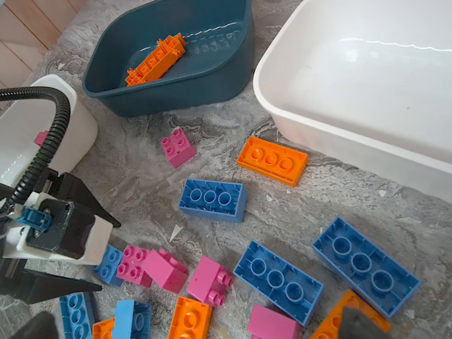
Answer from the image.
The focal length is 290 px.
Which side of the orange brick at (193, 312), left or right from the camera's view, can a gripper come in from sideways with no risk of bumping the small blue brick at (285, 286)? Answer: Left
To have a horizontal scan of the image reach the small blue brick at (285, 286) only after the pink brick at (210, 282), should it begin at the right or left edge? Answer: Left
